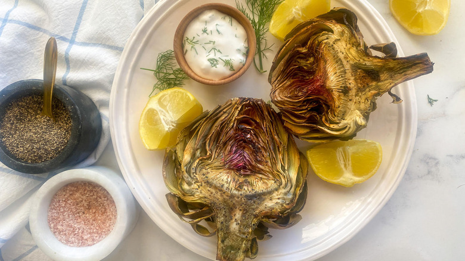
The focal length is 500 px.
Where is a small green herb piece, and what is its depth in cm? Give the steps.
Location: (167, 72)
Opposite edges: (166, 50), (168, 88)
Size in the image = √((168 − 166)² + (88 − 50)²) = 38 px
Real size ≈ 3.4 cm
Distance = focal length × real size ÷ size in the image = 500 × 3.4 ÷ 38 = 44.7 cm
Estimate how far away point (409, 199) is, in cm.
47.3
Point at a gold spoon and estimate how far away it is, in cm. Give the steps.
Location: (49, 75)
Opposite edges: (46, 115), (52, 37)
Size in the image = √((52 − 46)² + (115 − 37)²) = 78 px
Real size ≈ 6.8 cm
Distance = focal length × real size ÷ size in the image = 500 × 6.8 ÷ 78 = 43.6 cm
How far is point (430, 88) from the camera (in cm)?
46.9
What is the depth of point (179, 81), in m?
0.46
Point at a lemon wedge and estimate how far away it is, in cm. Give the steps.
Location: (346, 161)
Opposite edges: (309, 162), (381, 158)
Size in the image = √((381 − 309)² + (162 − 158)²) = 72 px
Real size ≈ 6.3 cm
Distance = focal length × real size ÷ size in the image = 500 × 6.3 ÷ 72 = 43.8 cm
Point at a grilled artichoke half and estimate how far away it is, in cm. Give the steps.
Location: (335, 77)
Opposite edges: (272, 98), (425, 53)
Size in the image = √((425 − 272)² + (98 − 53)²) = 159 px
Real size ≈ 12.8 cm
Distance = focal length × real size ÷ size in the image = 500 × 12.8 ÷ 159 = 40.3 cm
